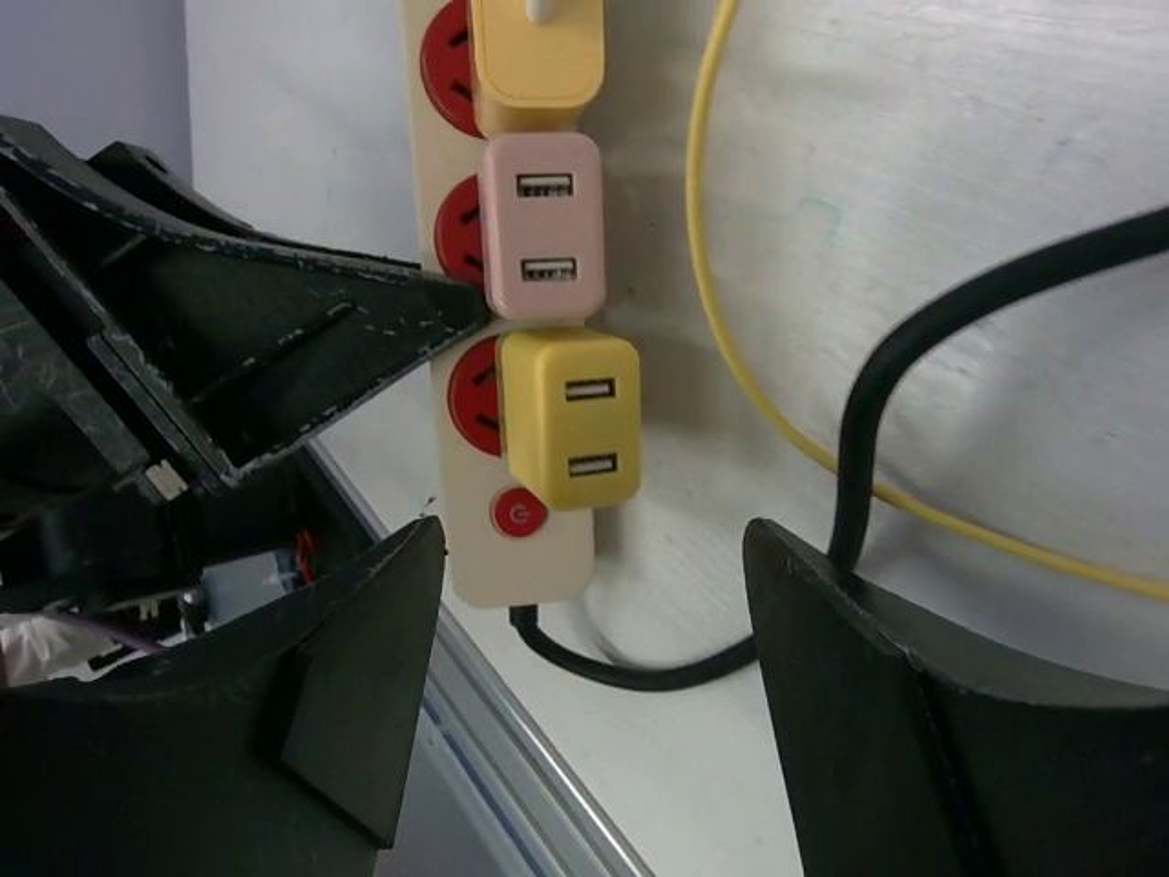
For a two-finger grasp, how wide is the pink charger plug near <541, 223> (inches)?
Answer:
1 inch.
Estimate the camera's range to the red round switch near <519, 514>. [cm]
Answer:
21 centimetres.
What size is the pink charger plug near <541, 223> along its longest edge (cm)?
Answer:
4 centimetres.
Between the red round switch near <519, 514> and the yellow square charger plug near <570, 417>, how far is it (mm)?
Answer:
61 millimetres.
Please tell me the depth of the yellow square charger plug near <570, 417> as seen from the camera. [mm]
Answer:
161 millimetres.
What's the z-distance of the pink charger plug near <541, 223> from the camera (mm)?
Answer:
157 millimetres.
